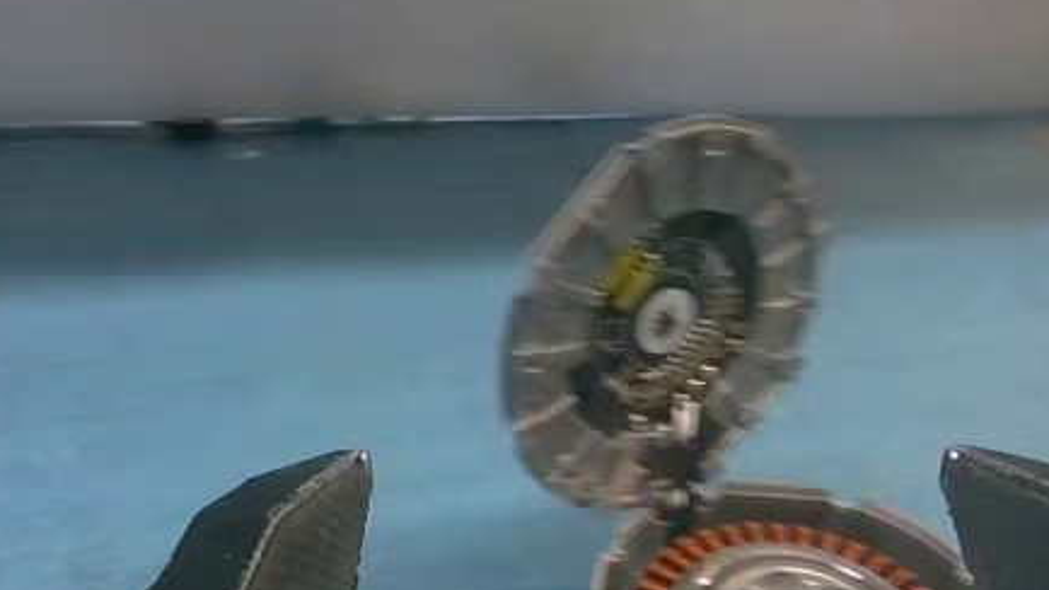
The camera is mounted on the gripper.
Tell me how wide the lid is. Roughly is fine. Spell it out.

ninety-four millimetres

